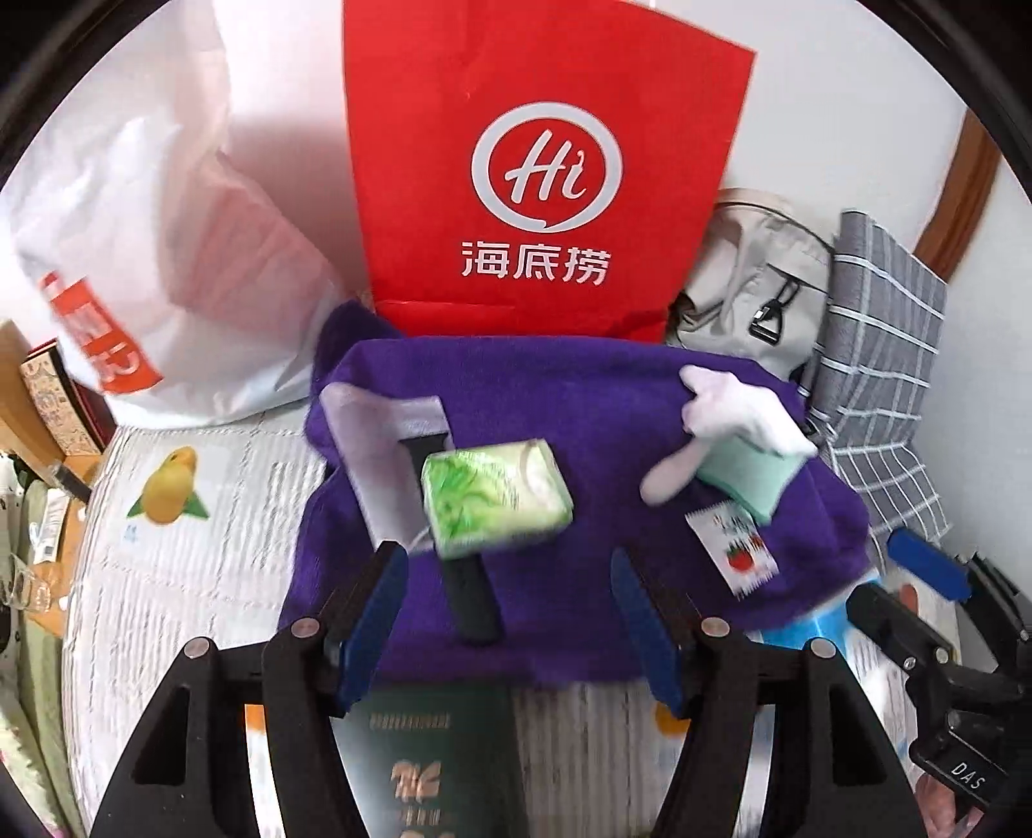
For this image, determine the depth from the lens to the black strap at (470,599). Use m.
The range from the camera to the black strap at (470,599) is 0.201 m.
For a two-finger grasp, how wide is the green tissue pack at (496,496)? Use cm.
The green tissue pack at (496,496) has a width of 7.7 cm.
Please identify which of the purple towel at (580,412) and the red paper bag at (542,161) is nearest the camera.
Looking at the purple towel at (580,412) and the red paper bag at (542,161), what sits nearer the lens is the red paper bag.
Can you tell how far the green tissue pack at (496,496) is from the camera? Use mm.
The depth of the green tissue pack at (496,496) is 211 mm.
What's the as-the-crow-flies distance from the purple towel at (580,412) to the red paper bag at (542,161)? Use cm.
The distance from the purple towel at (580,412) to the red paper bag at (542,161) is 17.2 cm.
